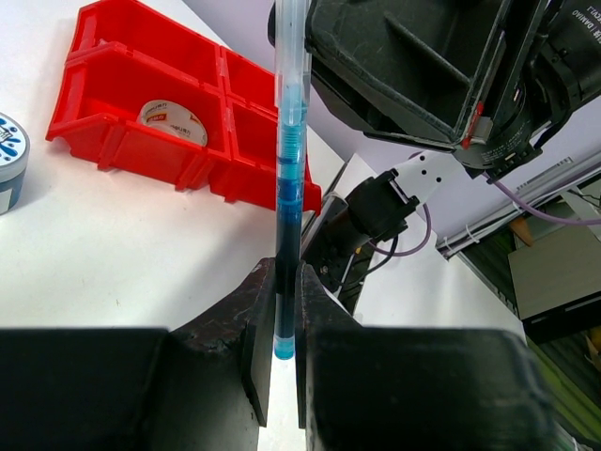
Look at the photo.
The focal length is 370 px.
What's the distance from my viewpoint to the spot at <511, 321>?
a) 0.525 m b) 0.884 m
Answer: b) 0.884 m
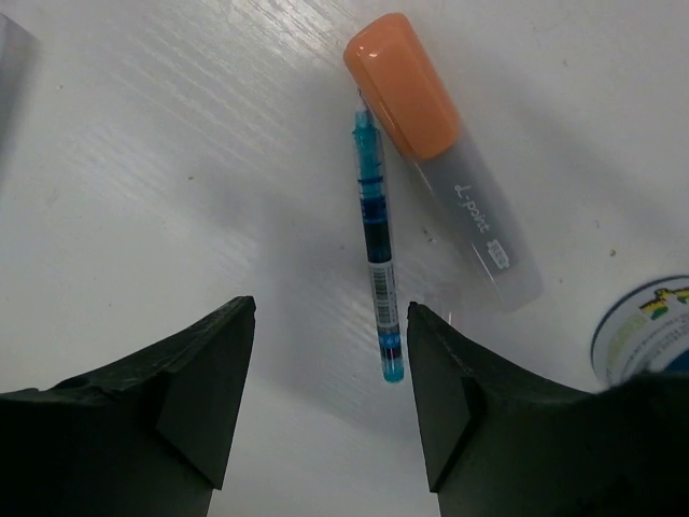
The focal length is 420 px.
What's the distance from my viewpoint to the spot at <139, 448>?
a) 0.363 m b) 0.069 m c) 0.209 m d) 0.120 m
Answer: b) 0.069 m
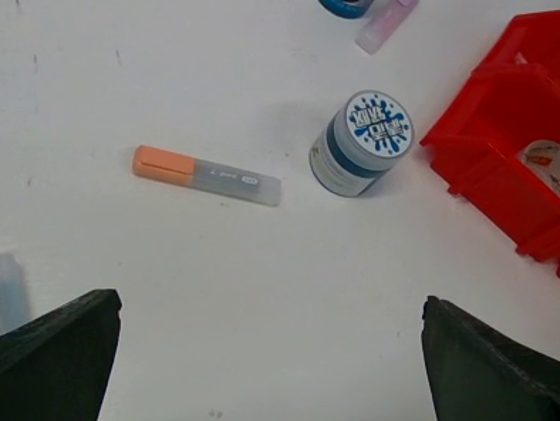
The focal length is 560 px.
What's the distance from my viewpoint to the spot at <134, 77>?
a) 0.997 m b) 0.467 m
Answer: b) 0.467 m
